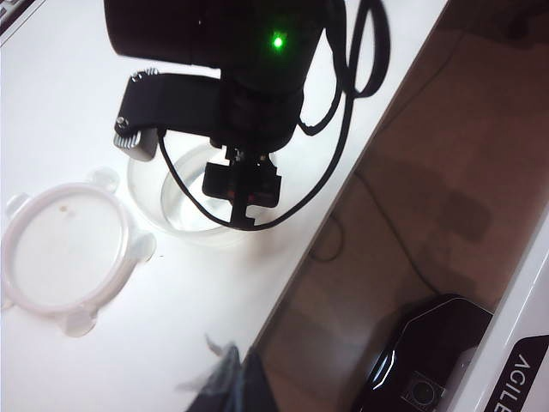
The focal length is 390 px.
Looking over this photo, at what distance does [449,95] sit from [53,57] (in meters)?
1.202

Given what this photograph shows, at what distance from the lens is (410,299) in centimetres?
111.5

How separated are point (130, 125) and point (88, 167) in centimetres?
24.9

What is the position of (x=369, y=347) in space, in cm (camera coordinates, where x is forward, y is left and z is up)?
(108.3, -24.2, -38.8)

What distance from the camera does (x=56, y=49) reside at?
577 millimetres

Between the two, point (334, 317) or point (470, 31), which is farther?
point (470, 31)

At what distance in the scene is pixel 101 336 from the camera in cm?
42.4

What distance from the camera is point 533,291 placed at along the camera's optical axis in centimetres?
39.7

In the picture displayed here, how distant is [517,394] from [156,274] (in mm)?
386

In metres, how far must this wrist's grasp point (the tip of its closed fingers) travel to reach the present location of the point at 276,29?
0.169

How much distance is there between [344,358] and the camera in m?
1.080

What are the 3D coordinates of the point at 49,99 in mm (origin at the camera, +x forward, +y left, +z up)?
(545, 324, 149)

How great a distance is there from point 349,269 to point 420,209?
291 millimetres

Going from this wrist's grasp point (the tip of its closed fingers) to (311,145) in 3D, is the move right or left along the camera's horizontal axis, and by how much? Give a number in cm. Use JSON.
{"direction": "right", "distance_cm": 4.6}

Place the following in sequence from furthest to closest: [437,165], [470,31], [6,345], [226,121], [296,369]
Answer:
[470,31] → [437,165] → [296,369] → [6,345] → [226,121]

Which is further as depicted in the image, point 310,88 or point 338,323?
point 338,323

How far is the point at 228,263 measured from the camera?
0.440m

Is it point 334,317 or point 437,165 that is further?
point 437,165

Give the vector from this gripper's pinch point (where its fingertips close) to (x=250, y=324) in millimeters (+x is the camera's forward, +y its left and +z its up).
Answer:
(319, 25, -86)

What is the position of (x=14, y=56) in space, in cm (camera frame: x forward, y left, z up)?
(58.1, 40.0, 22.5)

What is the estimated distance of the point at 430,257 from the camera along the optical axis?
1.151 metres

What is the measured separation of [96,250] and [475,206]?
3.581ft

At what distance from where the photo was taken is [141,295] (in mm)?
435

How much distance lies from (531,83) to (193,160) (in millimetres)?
1319

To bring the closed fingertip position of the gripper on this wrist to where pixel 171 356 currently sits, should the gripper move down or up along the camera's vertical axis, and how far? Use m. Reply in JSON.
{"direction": "down", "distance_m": 0.119}

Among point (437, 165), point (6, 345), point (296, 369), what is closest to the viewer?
point (6, 345)

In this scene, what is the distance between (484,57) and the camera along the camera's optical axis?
1.381 metres
